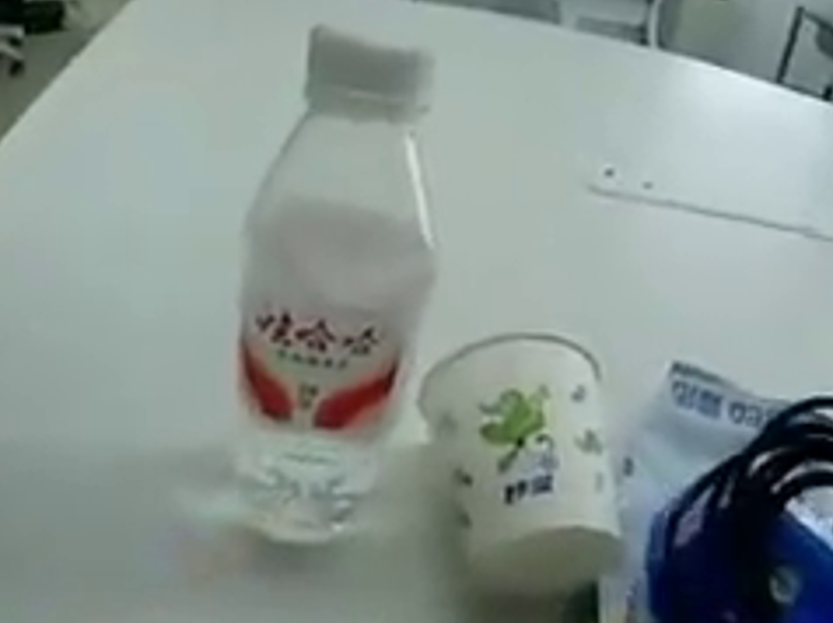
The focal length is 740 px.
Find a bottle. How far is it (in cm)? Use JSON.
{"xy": [337, 288], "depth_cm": 18.8}
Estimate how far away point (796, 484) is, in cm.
23.0
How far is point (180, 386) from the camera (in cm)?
31.5
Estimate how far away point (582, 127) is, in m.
0.653
